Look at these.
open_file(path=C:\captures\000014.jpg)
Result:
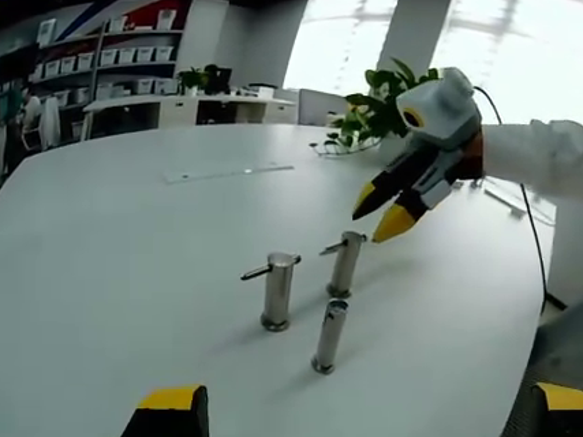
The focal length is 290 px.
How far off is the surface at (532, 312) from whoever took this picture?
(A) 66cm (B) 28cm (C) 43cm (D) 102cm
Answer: (B) 28cm
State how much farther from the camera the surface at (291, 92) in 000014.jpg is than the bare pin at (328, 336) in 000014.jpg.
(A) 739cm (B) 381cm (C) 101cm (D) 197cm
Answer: (B) 381cm
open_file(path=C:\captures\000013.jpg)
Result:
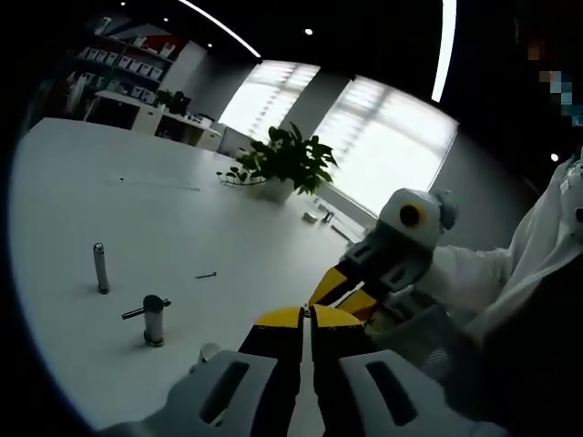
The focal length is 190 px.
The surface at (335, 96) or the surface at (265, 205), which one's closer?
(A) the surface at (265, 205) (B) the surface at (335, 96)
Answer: (A) the surface at (265, 205)
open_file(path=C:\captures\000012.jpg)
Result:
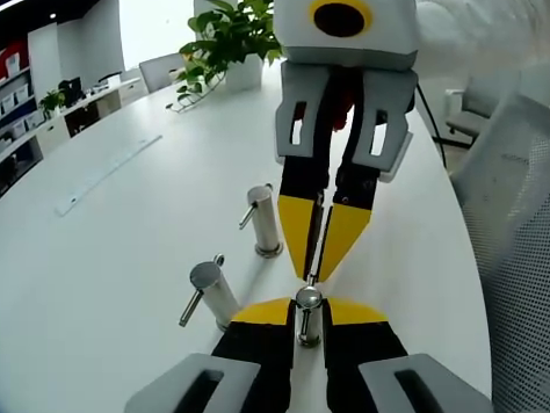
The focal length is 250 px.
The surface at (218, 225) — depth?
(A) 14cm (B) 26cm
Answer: (B) 26cm
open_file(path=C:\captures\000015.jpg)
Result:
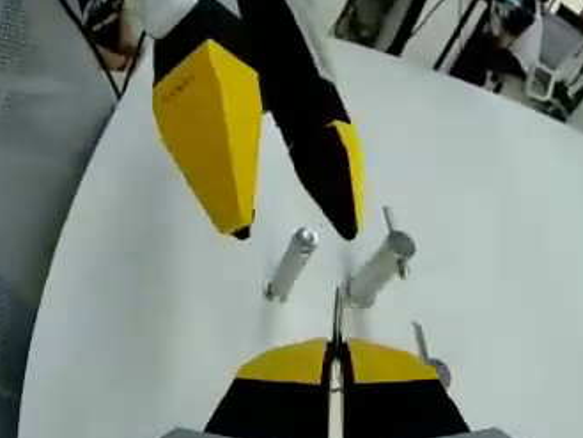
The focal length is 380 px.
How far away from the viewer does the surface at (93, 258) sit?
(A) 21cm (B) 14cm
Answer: (A) 21cm
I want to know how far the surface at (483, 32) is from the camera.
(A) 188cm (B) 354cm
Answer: (A) 188cm
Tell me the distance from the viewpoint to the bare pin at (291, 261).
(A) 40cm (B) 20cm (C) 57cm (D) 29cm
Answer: (B) 20cm
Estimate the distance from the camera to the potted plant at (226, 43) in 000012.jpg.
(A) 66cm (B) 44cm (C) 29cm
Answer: (A) 66cm
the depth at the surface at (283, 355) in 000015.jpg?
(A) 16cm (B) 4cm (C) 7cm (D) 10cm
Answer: (D) 10cm
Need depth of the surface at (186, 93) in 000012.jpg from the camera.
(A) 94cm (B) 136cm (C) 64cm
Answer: (C) 64cm
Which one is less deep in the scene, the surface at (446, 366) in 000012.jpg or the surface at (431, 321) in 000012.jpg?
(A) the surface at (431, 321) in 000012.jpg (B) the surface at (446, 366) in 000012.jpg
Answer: (B) the surface at (446, 366) in 000012.jpg
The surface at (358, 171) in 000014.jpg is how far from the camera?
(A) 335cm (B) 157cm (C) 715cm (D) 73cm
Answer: (D) 73cm
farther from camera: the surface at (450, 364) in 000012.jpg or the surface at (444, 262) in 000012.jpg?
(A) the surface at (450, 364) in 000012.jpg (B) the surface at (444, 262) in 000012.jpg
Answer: (B) the surface at (444, 262) in 000012.jpg
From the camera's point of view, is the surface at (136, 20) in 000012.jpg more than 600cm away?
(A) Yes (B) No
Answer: (B) No
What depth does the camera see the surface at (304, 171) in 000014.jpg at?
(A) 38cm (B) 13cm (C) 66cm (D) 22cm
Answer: (C) 66cm
